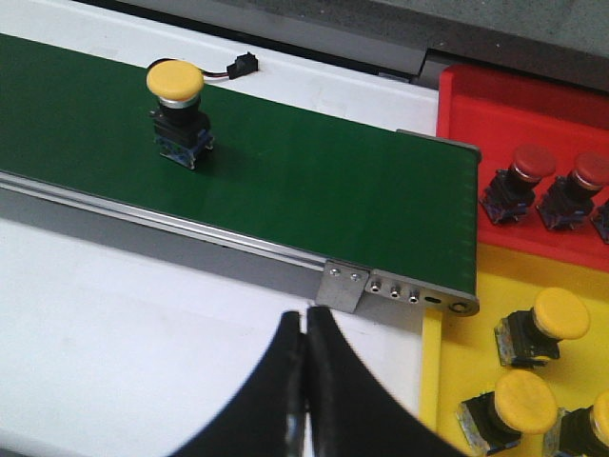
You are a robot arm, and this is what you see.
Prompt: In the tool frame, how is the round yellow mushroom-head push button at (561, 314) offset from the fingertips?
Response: right: 17.9 cm, down: 10.6 cm, forward: 18.1 cm

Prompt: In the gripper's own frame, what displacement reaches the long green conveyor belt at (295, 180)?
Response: left: 0.7 cm, down: 3.4 cm, forward: 27.2 cm

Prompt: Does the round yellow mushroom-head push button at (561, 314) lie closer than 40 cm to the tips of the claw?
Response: yep

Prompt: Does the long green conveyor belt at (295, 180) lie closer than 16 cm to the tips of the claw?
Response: nope

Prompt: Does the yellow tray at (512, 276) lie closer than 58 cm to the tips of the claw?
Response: yep

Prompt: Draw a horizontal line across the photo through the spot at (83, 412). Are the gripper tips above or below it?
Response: above

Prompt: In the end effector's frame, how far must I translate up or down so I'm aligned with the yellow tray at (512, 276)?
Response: down: 12.7 cm

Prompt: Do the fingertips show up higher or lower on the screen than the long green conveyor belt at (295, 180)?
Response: lower

